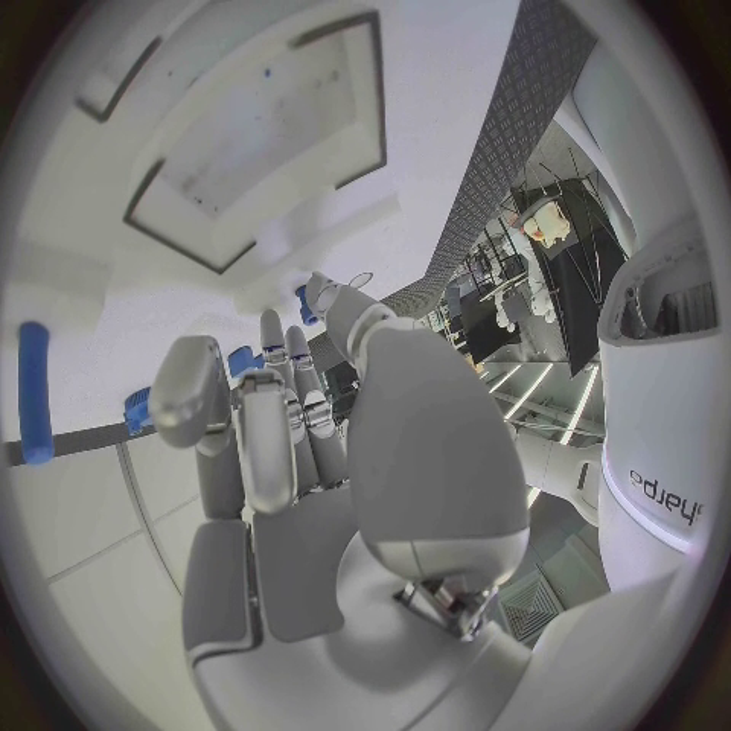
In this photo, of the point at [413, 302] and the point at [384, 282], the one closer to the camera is the point at [384, 282].
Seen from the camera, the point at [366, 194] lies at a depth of 9 cm.
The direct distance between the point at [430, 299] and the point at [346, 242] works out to 38 cm.
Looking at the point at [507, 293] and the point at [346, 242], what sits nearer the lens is the point at [346, 242].
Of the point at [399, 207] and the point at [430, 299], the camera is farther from the point at [430, 299].
